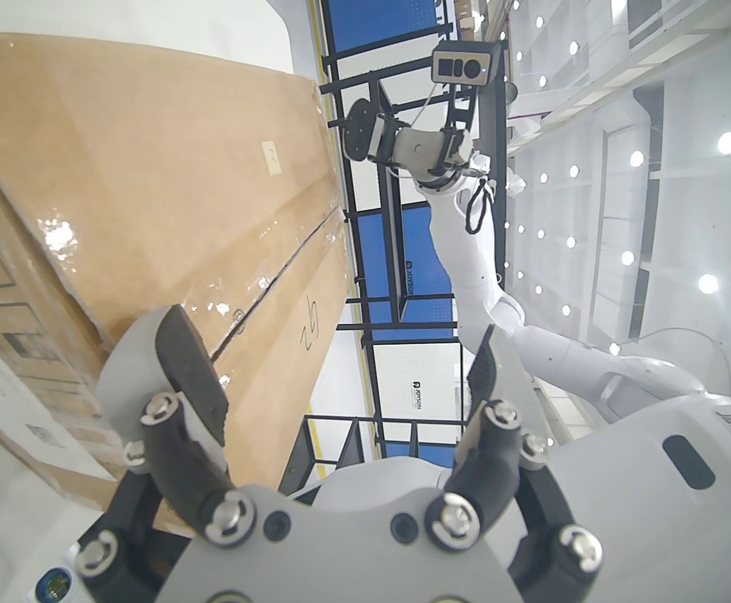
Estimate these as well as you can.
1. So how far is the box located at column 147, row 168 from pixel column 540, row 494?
6.2 inches
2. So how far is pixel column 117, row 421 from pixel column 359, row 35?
142.5 inches
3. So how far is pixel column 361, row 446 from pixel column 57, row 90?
76.2 inches
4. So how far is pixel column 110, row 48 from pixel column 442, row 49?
13.4 inches
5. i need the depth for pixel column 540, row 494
2.9 inches
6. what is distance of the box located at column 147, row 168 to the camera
3.9 inches
